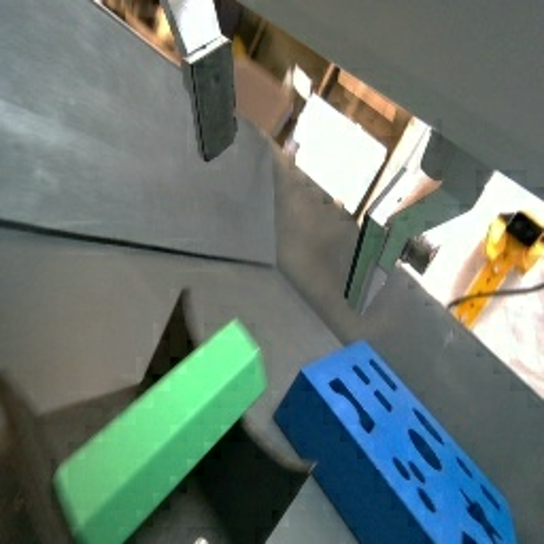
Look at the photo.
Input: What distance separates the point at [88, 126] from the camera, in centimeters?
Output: 34.3 cm
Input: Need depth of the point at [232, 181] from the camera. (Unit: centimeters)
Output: 56.8 cm
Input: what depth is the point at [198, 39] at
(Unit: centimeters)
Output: 15.4 cm
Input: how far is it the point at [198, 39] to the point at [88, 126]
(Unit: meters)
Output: 0.246 m
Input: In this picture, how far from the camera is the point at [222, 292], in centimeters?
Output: 44.6 cm
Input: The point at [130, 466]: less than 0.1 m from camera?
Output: no
